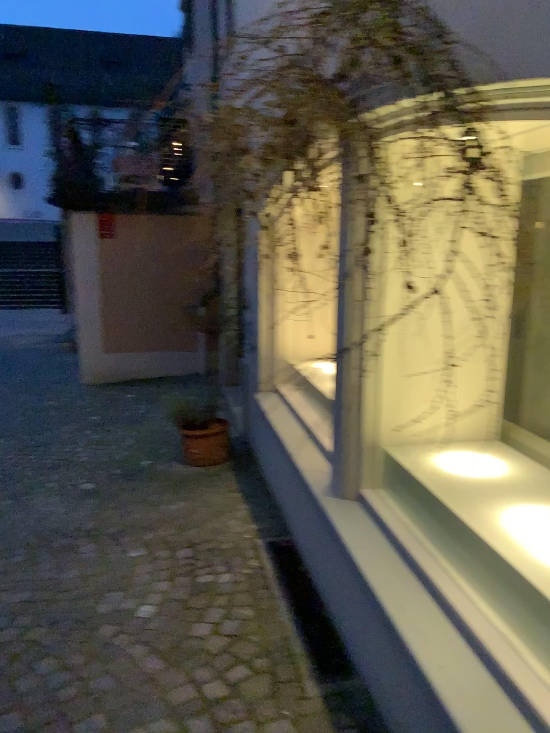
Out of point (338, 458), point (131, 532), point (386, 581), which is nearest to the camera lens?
point (386, 581)

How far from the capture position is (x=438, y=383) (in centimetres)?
231

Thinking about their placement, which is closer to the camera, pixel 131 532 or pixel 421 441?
pixel 421 441

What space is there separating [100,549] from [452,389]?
192cm

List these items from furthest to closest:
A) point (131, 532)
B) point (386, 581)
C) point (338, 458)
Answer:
1. point (131, 532)
2. point (338, 458)
3. point (386, 581)

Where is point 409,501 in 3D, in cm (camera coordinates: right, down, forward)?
(44, 46, 197)

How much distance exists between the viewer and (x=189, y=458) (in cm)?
430

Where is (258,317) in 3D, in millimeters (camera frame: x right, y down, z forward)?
(-101, -256, 3830)

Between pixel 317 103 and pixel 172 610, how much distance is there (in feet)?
6.44

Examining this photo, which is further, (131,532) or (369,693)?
(131,532)

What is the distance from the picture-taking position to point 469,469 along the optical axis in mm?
2055

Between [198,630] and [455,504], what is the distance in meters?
1.15

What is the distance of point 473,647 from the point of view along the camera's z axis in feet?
4.64

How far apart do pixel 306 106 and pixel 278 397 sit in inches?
84.4

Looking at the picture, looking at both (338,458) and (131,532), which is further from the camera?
(131,532)

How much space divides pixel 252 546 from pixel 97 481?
5.29ft

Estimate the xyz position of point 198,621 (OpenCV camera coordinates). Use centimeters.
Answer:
(-30, 102, 236)

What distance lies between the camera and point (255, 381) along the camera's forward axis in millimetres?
3982

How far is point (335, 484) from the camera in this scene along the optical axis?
2.34 m

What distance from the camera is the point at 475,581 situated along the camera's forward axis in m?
1.59

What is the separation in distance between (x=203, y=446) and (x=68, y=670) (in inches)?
86.9

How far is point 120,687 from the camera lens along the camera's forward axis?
2027 millimetres

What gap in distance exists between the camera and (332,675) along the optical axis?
201 cm
